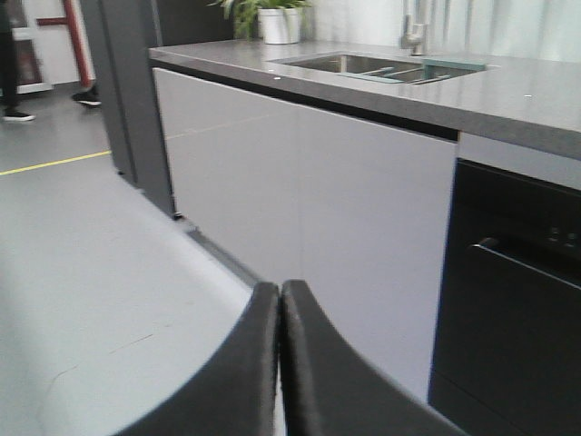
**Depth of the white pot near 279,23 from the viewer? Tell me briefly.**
From the viewpoint of this photo, the white pot near 279,23 is 176 cm away.

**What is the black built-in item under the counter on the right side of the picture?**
It looks like an oven

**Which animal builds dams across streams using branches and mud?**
The beaver

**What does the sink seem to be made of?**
The sink seems to be made of metal, probably stainless steel.

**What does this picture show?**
A kitchen counter with pale fronts and a grey worktop stands on a light floor, with part of a person's leg visible in the background at the left.

